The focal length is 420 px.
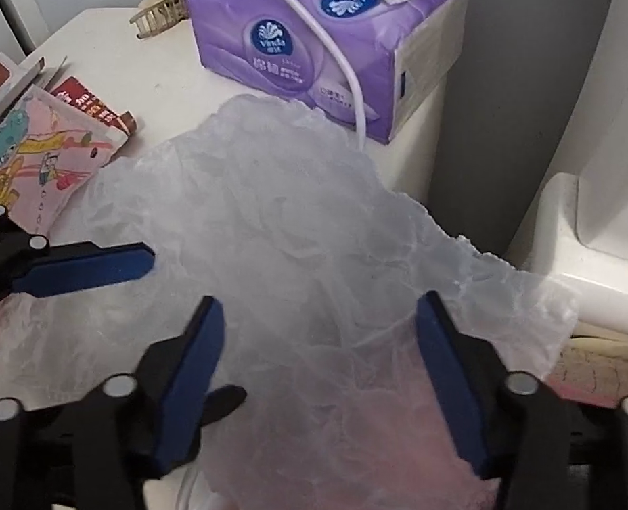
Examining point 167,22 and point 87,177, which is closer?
point 87,177

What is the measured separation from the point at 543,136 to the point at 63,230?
291mm

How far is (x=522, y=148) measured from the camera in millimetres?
262

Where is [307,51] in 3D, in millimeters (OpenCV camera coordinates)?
(-3, -84, 158)

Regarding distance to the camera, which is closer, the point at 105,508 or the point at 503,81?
the point at 105,508

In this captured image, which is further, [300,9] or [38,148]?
[38,148]

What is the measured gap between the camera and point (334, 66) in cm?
15.6

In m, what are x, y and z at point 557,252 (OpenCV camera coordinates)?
(0.075, 0.001, 0.113)

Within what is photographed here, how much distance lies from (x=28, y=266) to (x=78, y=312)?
0.069m

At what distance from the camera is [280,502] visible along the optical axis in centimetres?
11.5

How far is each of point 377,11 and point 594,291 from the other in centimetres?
12.6

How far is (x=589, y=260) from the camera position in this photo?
10.9 cm

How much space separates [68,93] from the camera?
22.9cm

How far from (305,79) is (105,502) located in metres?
0.171

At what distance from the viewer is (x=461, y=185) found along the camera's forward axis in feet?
1.055

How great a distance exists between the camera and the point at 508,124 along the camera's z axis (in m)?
0.252

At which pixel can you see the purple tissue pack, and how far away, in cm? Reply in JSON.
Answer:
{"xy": [234, 19], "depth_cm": 16.8}

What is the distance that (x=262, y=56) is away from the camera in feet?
0.578
